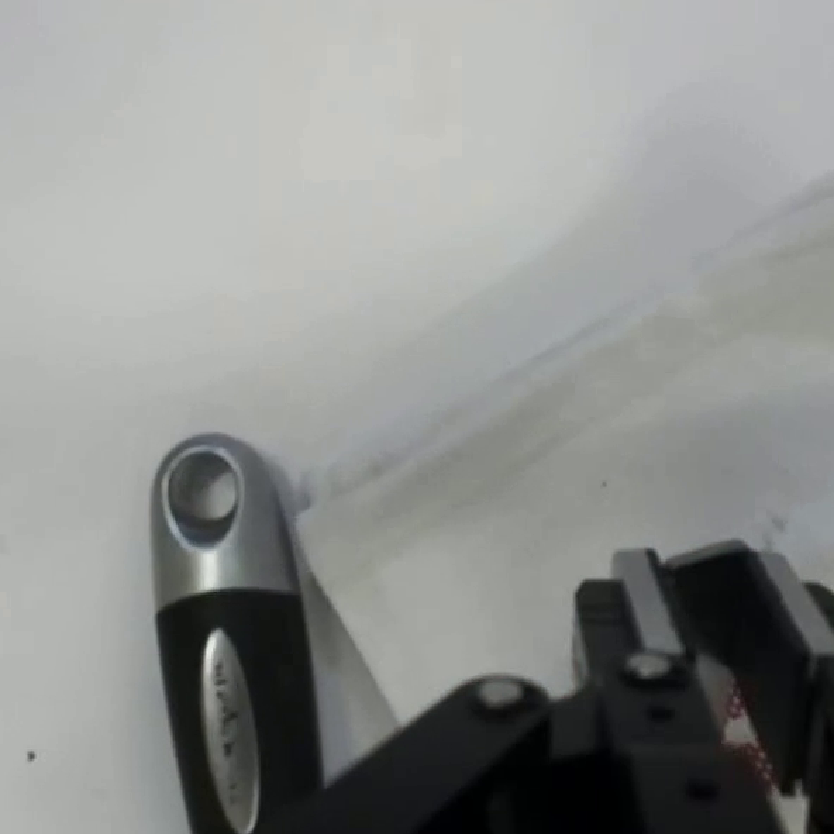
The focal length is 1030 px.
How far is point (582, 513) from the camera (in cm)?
19.8
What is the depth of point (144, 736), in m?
0.219
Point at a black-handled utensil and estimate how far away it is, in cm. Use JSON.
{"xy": [221, 551], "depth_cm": 19.8}
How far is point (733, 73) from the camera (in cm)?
21.7
